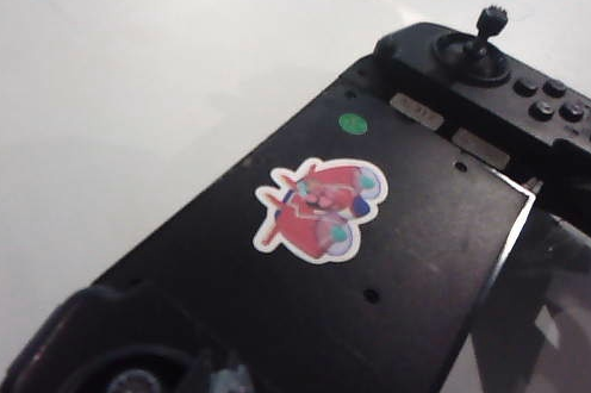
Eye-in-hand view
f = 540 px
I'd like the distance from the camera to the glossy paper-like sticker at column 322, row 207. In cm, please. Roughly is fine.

16

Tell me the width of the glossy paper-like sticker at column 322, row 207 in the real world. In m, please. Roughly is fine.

0.03

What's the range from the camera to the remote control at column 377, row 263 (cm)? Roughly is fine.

15

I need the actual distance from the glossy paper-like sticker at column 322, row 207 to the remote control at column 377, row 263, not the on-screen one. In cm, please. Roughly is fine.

2

